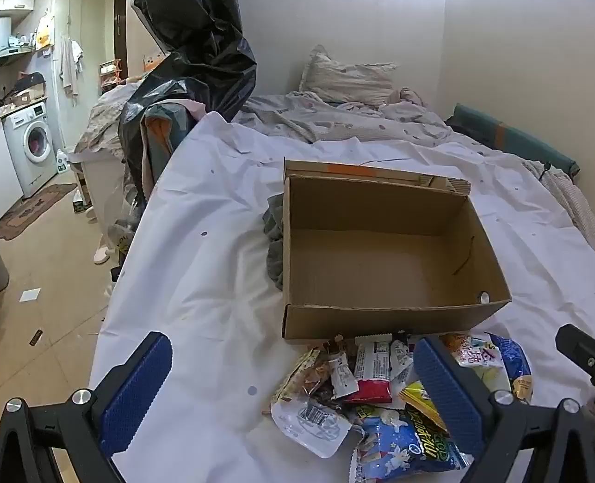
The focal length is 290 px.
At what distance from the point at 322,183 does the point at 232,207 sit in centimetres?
24.3

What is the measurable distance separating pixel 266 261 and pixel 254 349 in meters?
0.155

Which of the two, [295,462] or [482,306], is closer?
[295,462]

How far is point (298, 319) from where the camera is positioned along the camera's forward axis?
27.6 centimetres

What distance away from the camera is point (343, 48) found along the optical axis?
1.440 m

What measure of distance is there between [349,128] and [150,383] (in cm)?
103.6

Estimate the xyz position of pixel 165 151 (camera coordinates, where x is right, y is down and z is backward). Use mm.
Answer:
(-282, -198, -549)

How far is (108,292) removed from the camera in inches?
37.44

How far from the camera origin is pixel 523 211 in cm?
64.2

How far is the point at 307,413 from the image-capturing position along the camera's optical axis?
0.220 metres

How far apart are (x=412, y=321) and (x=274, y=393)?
16.7 centimetres

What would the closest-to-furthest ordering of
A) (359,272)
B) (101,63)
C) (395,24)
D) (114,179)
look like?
(359,272)
(114,179)
(395,24)
(101,63)

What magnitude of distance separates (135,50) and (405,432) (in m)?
1.920

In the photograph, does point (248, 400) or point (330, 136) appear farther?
point (330, 136)

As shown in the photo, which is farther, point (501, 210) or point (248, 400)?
point (501, 210)

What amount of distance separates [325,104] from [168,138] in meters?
0.980

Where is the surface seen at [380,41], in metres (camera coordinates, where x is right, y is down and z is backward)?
(0.529, -1.272, -1.428)

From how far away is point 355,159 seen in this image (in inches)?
34.14

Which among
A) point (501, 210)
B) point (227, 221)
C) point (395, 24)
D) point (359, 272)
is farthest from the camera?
point (395, 24)

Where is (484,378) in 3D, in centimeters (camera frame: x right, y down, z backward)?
(20.4, 14.5, -23.4)

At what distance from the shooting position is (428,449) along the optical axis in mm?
173

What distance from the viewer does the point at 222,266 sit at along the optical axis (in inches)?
16.18

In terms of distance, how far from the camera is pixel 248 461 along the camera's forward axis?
19.8cm
